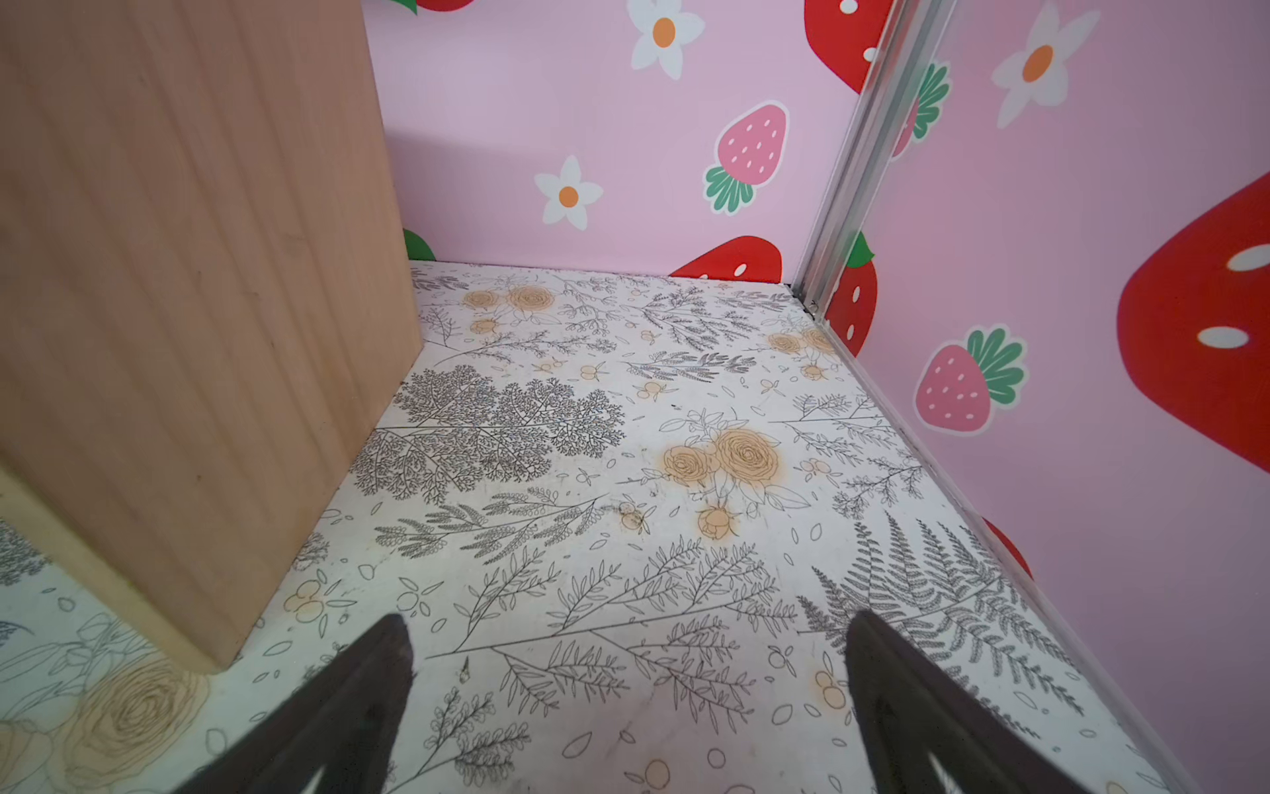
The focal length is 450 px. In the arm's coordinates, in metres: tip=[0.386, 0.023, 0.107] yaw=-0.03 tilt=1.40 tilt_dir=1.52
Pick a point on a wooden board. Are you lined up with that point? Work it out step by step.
Wooden board: at (209, 326)
Where the gripper would land, going straight down: (591, 786)
Gap right in the image ≈ -0.127 m
Gap up in the image ≈ 0.073 m
Image right, in the arm's axes = (cos(yaw), sin(yaw)) = (cos(-0.03), sin(-0.03)) = (1.000, -0.030)
Image up, in the arm's axes = (-sin(yaw), cos(yaw)) = (0.030, 1.000)
Move = gap right × image right + gap up × image up = -0.127 × (1.000, -0.030) + 0.073 × (0.030, 1.000) = (-0.125, 0.077) m
New position = tip + move = (0.386, 0.023) + (-0.125, 0.077) = (0.261, 0.100) m
Distance to move = √((-0.125)² + 0.077²) = 0.147 m
Lined up (within 0.02 m)? 0.147 ≥ 0.02, so no
